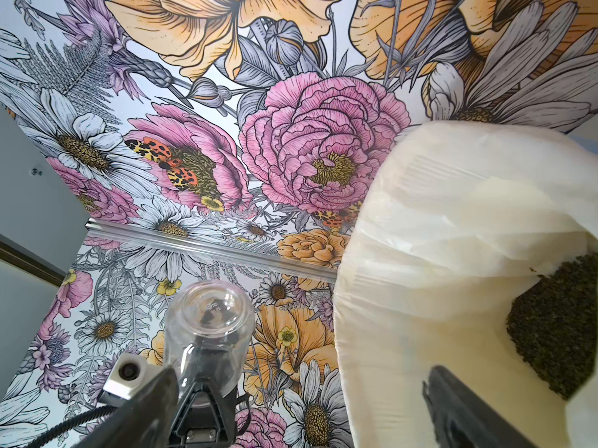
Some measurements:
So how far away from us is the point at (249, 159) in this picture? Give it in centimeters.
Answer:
Around 52.0 cm
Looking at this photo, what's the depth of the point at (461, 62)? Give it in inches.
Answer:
Around 13.0 in
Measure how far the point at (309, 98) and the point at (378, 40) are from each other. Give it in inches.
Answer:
Around 4.6 in
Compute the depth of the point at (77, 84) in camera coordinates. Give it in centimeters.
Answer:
Around 42.9 cm
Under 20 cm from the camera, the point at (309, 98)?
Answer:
No
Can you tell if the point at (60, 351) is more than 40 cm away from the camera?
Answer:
Yes
